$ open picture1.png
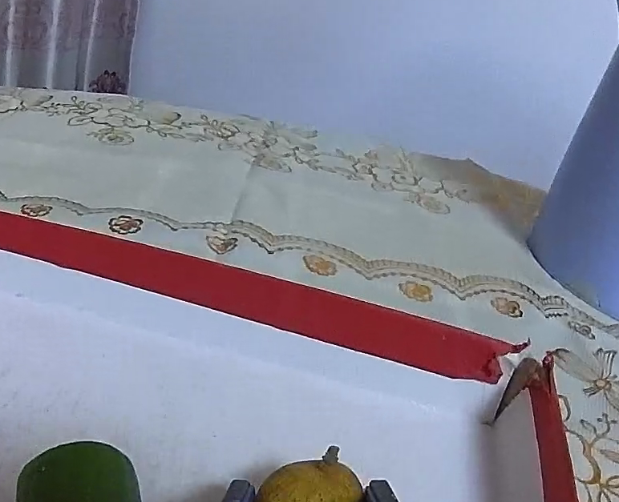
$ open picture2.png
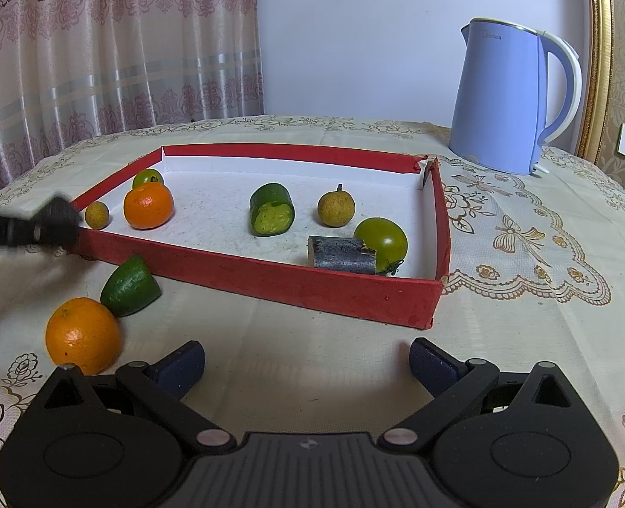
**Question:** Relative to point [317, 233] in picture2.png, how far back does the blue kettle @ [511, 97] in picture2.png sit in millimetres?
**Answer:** 101

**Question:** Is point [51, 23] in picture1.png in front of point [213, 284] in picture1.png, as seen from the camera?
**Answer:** nope

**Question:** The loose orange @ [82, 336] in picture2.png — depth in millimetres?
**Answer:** 120

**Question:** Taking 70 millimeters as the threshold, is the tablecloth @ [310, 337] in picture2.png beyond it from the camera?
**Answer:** yep

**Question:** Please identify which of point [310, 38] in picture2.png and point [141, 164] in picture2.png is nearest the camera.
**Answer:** point [141, 164] in picture2.png

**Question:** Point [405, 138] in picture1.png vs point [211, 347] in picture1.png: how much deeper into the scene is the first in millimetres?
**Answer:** 820

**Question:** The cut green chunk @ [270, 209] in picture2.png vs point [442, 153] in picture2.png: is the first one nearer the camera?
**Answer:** yep

